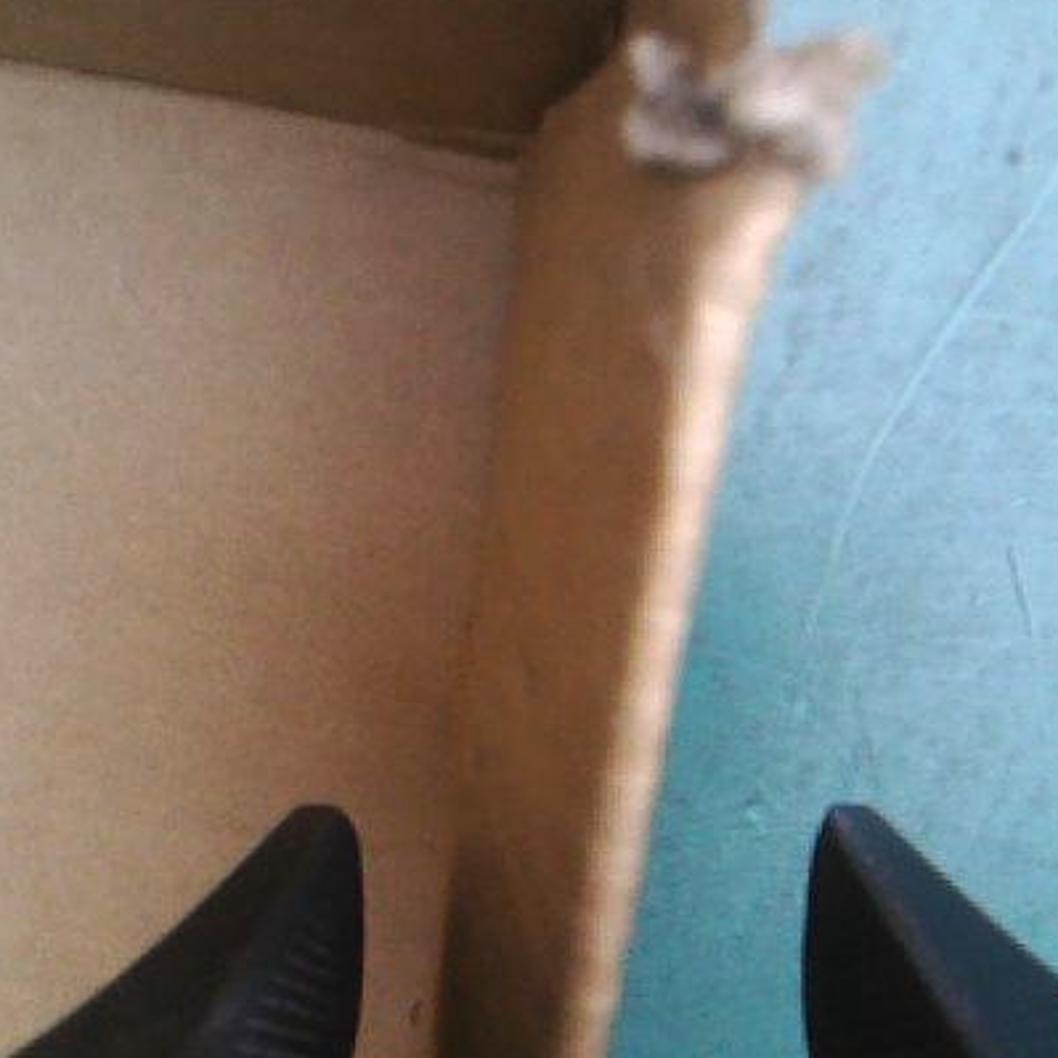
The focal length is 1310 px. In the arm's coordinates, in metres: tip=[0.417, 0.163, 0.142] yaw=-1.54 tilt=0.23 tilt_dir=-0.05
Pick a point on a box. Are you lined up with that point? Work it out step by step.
Box: pixel (226, 364)
Going straight down, the gripper lands at: (563, 735)
Error right in the picture ≈ -0.045 m
Error up in the picture ≈ 0.049 m
Picture right, in the arm's axes = (cos(yaw), sin(yaw)) = (cos(-1.54), sin(-1.54)) = (0.031, -1.000)
Picture up, in the arm's axes = (-sin(yaw), cos(yaw)) = (1.000, 0.031)
Move = error right × picture right + error up × picture up = -0.045 × (0.031, -1.000) + 0.049 × (1.000, 0.031) = (0.048, 0.047) m
New position = tip + move = (0.417, 0.163) + (0.048, 0.047) = (0.465, 0.210) m
Distance to move = √(0.048² + 0.047²) = 0.067 m
Lined up (within 0.02 m)? 0.067 ≥ 0.02, so no
